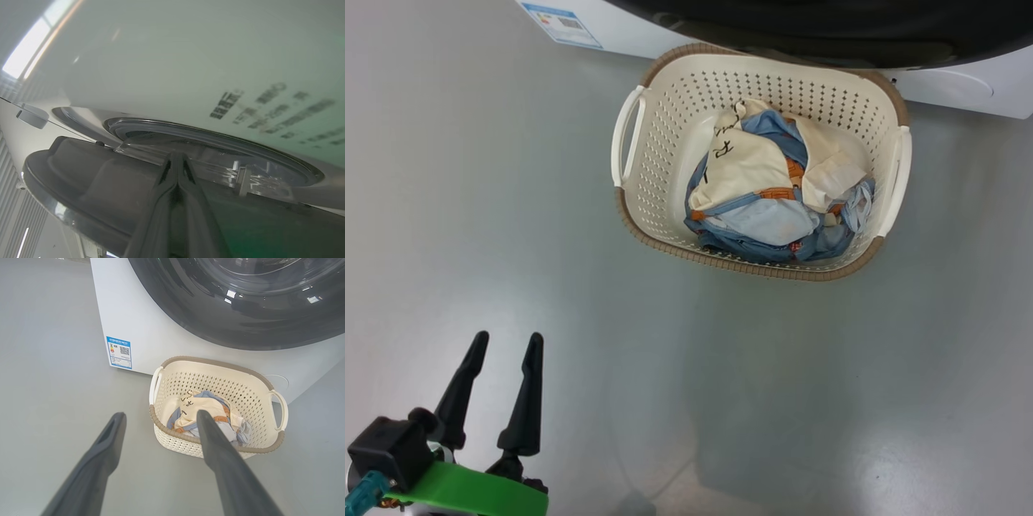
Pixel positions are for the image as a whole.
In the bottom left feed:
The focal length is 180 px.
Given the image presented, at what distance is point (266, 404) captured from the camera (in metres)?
0.44

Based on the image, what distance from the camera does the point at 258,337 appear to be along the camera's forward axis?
0.35 meters

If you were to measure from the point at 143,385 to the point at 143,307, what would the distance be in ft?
0.80

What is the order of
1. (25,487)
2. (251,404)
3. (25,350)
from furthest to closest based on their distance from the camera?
(25,350) → (251,404) → (25,487)

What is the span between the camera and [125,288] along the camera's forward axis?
355mm

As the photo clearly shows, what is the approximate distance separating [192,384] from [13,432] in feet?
1.53

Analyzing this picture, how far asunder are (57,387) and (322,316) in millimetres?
626

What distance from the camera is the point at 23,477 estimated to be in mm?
372

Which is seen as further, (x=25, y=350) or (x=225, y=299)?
(x=25, y=350)

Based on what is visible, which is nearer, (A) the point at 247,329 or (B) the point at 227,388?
(A) the point at 247,329

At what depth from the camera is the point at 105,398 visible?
51.3 cm

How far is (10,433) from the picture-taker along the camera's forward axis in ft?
1.38

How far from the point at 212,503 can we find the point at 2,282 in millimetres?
1222

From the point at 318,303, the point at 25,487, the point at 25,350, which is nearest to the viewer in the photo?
the point at 318,303

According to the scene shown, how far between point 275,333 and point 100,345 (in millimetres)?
532

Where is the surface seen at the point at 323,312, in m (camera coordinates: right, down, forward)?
(0.246, -0.121, 0.297)

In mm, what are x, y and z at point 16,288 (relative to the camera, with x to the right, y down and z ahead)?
(-709, -448, 772)

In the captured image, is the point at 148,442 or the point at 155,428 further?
the point at 148,442

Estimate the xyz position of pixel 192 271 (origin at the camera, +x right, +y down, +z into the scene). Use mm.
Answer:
(33, -195, 305)

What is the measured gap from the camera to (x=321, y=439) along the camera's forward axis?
0.53 metres

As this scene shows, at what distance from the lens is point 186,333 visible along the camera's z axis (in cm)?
41.6

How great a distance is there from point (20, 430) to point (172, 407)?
38.4 cm

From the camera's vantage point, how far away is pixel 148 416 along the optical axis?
502mm
